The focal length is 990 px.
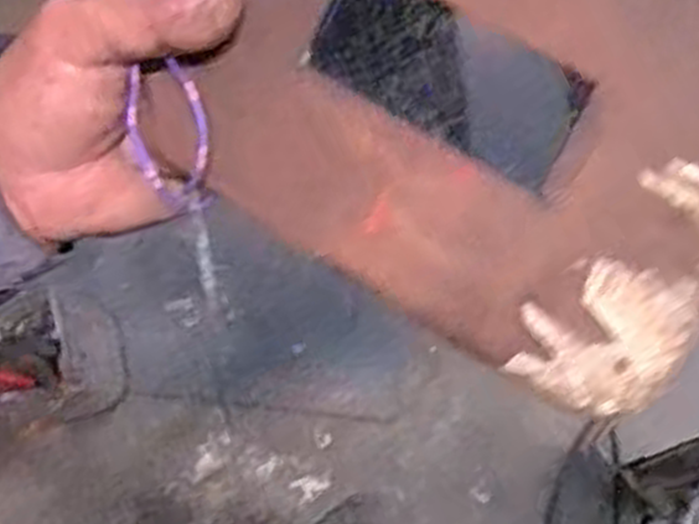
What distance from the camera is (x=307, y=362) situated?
143.5 cm

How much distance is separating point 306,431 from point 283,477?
68mm

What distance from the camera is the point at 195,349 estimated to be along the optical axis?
146.2 centimetres

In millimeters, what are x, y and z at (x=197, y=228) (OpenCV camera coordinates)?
(-59, -14, 394)

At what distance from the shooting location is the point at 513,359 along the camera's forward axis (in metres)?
0.302

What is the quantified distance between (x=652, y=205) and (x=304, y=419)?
117.7 centimetres

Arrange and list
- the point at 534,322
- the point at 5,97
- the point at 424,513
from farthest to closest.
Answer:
the point at 424,513
the point at 5,97
the point at 534,322

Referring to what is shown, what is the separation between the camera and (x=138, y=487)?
1445 mm

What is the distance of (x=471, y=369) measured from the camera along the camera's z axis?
1.394 metres

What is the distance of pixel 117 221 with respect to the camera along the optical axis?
0.378 m

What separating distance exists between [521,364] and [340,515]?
3.673ft

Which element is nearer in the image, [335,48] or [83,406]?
[335,48]

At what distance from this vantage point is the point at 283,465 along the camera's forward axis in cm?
141.3

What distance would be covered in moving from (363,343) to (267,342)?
5.45 inches

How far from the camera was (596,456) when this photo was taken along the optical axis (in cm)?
129.9

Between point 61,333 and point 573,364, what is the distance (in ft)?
3.638

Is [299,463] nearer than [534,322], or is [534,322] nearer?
[534,322]

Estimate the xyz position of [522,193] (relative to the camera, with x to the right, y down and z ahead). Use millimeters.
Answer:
(53, -21, 301)

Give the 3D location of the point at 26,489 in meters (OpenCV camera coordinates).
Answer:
(-0.446, 0.314, 1.466)

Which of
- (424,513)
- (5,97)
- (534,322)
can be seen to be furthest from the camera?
(424,513)

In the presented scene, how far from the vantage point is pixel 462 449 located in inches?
54.02

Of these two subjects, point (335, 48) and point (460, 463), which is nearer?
point (335, 48)

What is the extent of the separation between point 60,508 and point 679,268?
1316mm
